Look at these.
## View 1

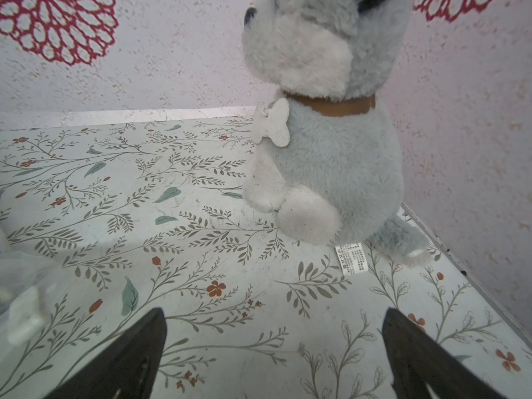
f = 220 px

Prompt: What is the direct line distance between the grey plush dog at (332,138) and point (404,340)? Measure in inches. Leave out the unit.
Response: 4.9

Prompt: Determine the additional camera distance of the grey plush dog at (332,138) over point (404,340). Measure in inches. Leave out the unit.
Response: 3.3

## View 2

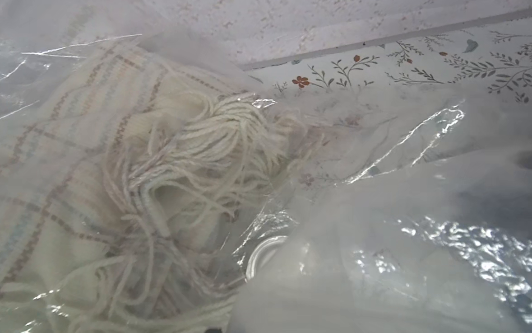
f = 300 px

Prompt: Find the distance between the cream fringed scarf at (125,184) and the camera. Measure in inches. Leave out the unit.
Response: 9.2

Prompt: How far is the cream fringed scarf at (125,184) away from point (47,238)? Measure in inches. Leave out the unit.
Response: 2.7

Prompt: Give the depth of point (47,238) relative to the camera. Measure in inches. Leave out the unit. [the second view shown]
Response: 8.5

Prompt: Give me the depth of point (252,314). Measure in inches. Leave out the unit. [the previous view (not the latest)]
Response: 7.0

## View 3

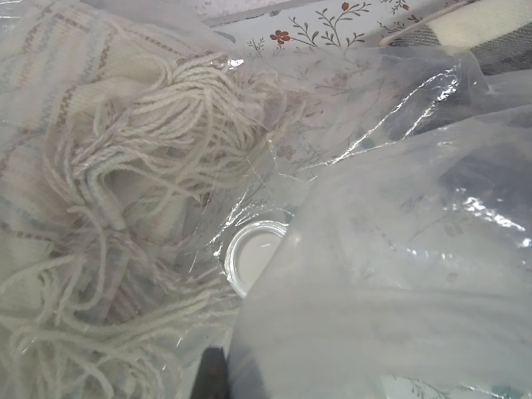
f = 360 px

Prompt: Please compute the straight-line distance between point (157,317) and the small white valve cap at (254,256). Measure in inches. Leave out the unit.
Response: 3.1

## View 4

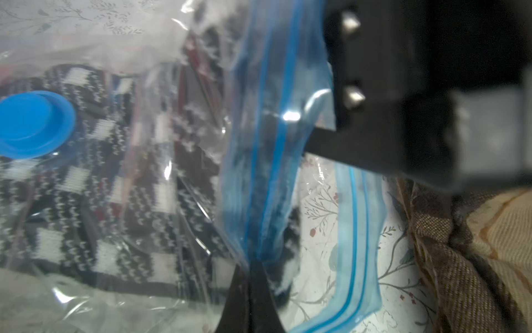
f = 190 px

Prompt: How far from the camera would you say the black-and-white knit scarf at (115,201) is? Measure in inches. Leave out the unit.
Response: 6.1

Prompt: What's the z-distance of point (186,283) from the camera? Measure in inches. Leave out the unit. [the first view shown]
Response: 7.7

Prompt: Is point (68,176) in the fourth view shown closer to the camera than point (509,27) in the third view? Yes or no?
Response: Yes.

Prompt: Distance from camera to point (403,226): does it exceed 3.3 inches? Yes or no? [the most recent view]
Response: Yes.

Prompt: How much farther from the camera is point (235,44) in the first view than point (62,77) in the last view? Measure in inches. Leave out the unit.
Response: 8.2

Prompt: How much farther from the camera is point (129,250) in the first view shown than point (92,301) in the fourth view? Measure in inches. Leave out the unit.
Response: 2.9

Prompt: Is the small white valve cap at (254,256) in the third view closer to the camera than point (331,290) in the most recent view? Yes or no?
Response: No.

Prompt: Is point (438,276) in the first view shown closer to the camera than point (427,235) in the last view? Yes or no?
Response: No.

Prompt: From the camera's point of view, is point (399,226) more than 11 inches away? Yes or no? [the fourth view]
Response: No.

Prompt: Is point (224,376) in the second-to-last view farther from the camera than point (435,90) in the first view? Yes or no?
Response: No.

